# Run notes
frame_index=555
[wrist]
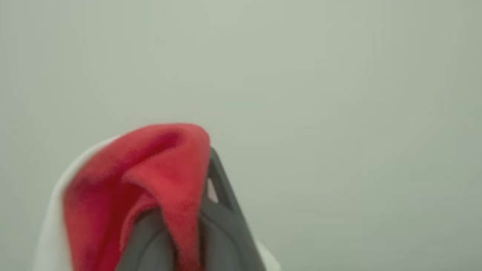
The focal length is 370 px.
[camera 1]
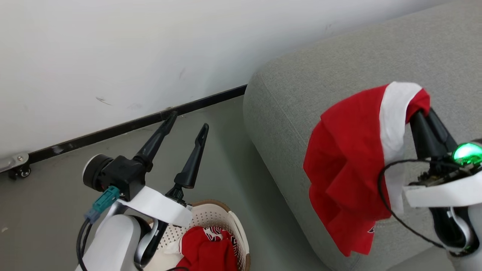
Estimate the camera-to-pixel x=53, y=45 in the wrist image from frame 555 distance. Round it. around 77 centimeters
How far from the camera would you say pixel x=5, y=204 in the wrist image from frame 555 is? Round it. around 79 centimeters
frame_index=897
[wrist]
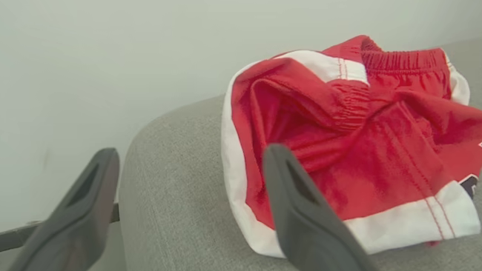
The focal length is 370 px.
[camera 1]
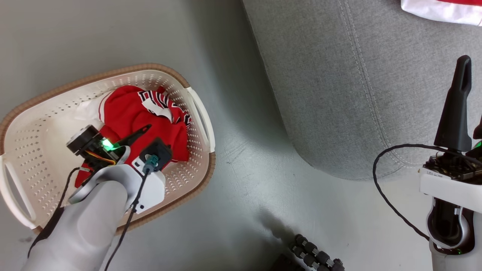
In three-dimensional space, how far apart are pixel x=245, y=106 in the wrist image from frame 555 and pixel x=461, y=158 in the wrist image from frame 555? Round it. around 45 centimeters
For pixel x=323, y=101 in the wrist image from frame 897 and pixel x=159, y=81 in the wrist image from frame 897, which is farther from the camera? pixel x=159, y=81 in the wrist image from frame 897
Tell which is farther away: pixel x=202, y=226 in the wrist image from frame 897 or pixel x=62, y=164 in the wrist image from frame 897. pixel x=62, y=164 in the wrist image from frame 897
